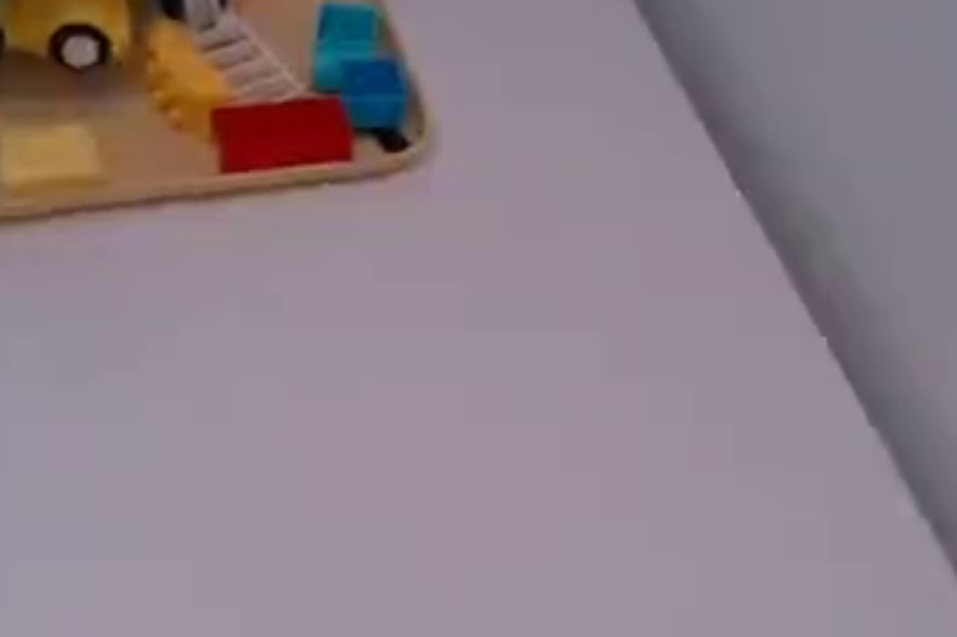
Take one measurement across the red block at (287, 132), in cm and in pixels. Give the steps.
Physical size: about 6.4 cm
Edges: (217, 140), (349, 126)
Size in pixels = sqrt((349 - 217)^2 + (140 - 126)^2) = 133 px
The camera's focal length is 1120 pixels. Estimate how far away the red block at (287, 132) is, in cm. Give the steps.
Depth = focal length * physical size / size in pixels = 1120 * 6.4 / 133 = 53.9 cm
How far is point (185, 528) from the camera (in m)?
0.438
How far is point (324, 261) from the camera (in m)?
0.522
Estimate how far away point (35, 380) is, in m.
0.470
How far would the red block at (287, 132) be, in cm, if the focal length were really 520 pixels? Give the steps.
Depth = focal length * physical size / size in pixels = 520 * 6.4 / 133 = 25.0 cm
